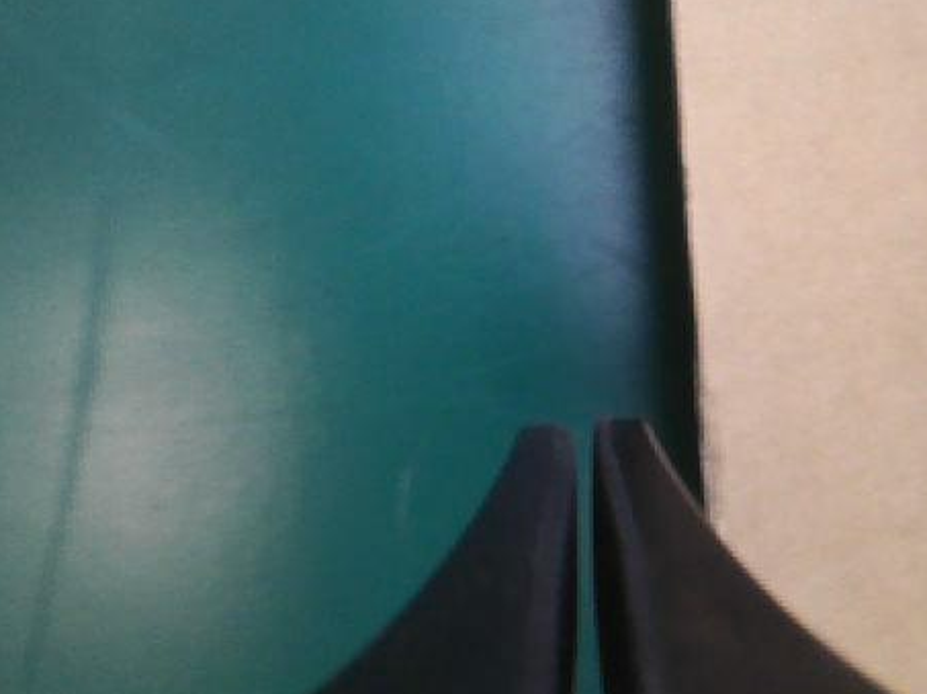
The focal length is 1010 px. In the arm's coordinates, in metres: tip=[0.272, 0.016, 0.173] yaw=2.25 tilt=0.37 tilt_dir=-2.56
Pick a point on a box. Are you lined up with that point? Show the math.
Box: pixel (870, 201)
Going straight down, the gripper lands at: (566, 377)
Error right in the image ≈ 0.068 m
Error up in the image ≈ 0.036 m
Image right, in the arm's axes = (cos(yaw), sin(yaw)) = (cos(2.25), sin(2.25)) = (-0.628, 0.778)
Image up, in the arm's axes = (-sin(yaw), cos(yaw)) = (-0.778, -0.628)
Move = error right × image right + error up × image up = 0.068 × (-0.628, 0.778) + 0.036 × (-0.778, -0.628) = (-0.071, 0.030) m
Goal = tip + move = (0.272, 0.016) + (-0.071, 0.030) = (0.201, 0.046) m
Distance to move = √((-0.071)² + 0.030²) = 0.077 m
Lined up (within 0.02 m)? 0.077 ≥ 0.02, so no
